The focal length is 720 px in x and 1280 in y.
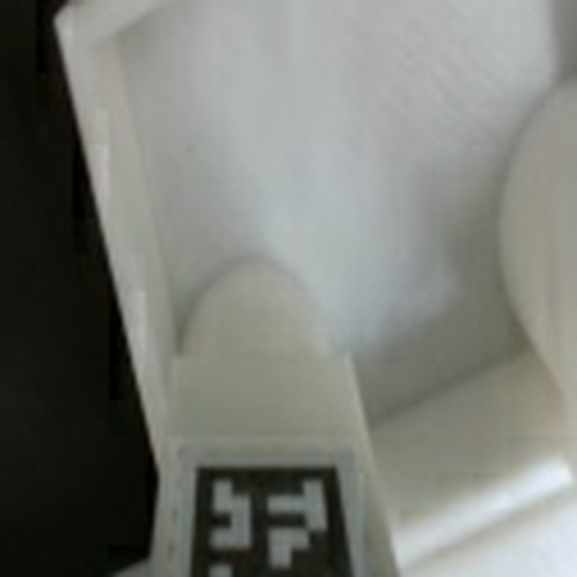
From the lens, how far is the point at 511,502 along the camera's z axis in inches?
5.16

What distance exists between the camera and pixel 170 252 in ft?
0.465

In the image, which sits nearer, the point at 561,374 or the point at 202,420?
the point at 202,420

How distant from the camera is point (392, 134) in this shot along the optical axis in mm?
142

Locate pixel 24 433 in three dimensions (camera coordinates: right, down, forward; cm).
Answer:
(-5.6, 1.7, 14.9)

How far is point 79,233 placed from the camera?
0.465ft

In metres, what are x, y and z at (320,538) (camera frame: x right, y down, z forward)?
(0.004, 0.016, 0.080)

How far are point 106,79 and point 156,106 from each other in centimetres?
1.9

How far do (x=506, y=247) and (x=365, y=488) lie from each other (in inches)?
2.76

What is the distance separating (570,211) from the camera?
0.118 metres

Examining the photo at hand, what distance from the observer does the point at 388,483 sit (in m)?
0.141

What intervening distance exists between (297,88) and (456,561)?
0.057 meters

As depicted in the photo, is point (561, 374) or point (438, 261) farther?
point (438, 261)

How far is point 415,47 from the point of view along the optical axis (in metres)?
0.139

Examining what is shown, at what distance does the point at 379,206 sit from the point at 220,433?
0.063 meters

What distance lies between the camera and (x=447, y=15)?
0.138 meters

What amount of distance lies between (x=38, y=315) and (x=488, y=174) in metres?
0.091

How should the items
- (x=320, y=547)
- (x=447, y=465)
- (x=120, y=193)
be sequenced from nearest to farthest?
(x=320, y=547), (x=120, y=193), (x=447, y=465)

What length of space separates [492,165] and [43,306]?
0.091 metres

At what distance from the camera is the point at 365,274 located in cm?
14.7

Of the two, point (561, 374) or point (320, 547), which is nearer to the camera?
point (320, 547)

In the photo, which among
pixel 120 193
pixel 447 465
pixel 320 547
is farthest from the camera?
pixel 447 465

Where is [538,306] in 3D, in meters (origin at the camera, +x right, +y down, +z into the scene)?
(0.044, 0.002, 0.132)
